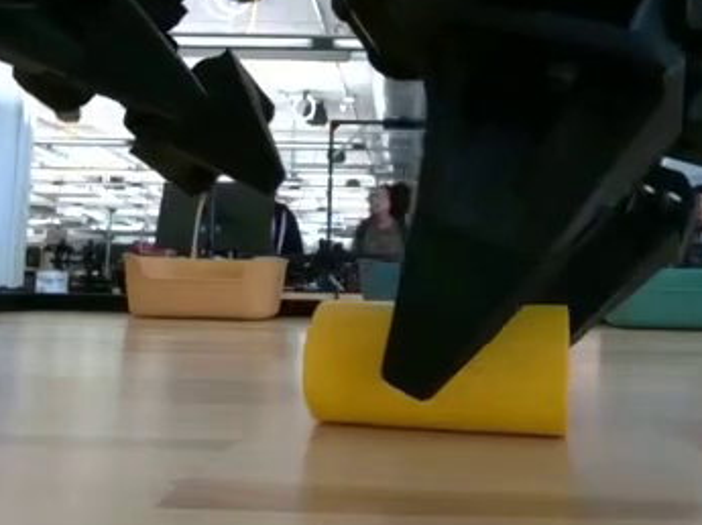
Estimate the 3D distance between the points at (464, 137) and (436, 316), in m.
0.04
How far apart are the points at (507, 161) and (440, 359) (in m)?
0.04
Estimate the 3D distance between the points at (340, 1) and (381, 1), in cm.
1.1
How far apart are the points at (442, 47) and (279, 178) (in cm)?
12.2
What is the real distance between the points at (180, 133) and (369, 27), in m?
0.10
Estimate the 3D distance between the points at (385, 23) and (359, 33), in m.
0.01
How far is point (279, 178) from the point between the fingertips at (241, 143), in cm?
2.6
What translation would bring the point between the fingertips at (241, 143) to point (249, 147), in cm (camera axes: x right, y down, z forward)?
-0.5, -0.2, 3.1
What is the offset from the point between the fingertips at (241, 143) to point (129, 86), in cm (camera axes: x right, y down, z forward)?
-2.7, -1.4, -2.4
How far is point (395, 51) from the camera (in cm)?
21.0
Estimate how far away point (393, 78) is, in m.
0.22
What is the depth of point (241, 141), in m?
0.25
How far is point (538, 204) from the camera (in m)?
0.12
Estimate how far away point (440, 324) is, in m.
0.13
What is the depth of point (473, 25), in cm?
12.2
